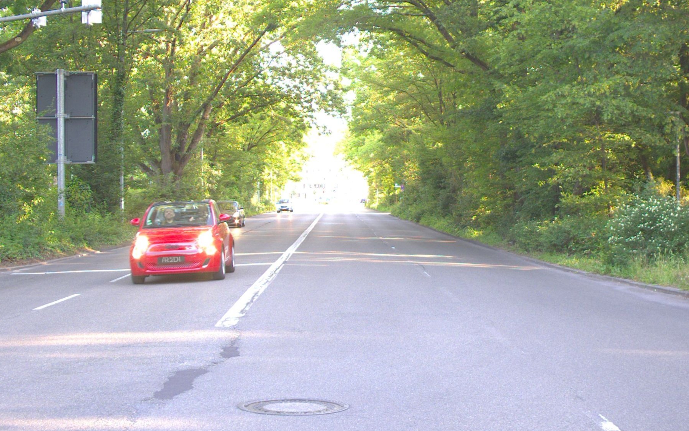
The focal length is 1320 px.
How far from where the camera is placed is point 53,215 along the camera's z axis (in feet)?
126

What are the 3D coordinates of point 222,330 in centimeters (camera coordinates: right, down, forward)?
(-137, 129, 1481)

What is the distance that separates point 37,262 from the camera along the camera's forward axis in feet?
106

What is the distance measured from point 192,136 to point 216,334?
56.3 metres

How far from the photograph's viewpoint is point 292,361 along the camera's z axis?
39.7ft

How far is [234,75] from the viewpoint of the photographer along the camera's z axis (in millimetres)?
68511

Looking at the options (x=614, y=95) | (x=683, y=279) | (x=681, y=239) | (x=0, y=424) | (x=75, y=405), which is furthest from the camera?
(x=614, y=95)

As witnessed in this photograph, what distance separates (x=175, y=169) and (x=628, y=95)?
4164 centimetres

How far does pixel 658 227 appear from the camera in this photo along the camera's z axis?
25.1 m

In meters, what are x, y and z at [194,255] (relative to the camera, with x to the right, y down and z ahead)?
(-2.74, 0.73, 24.09)

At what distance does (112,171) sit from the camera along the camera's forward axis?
50.3m

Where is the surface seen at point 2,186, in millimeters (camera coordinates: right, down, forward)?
(-9082, -769, 34936)

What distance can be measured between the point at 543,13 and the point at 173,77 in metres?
33.4

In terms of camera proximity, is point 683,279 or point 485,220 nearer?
point 683,279

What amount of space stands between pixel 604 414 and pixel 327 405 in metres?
1.96

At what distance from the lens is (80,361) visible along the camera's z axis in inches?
487

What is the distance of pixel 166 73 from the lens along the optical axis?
60.7 metres

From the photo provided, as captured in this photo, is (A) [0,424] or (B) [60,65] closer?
(A) [0,424]

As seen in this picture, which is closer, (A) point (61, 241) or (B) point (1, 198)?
(B) point (1, 198)

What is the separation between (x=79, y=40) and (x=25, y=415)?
42.8m

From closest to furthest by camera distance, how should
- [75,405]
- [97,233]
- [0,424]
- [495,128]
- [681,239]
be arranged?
[0,424] < [75,405] < [681,239] < [97,233] < [495,128]

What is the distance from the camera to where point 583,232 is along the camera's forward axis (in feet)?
104

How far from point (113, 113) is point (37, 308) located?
32.3 metres
